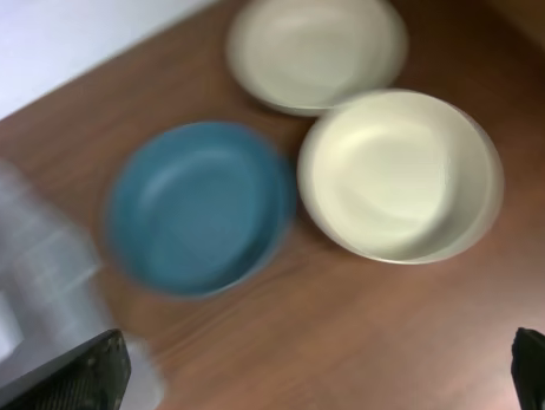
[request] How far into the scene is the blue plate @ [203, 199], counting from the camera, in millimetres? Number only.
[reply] 464
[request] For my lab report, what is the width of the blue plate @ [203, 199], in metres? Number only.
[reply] 0.200
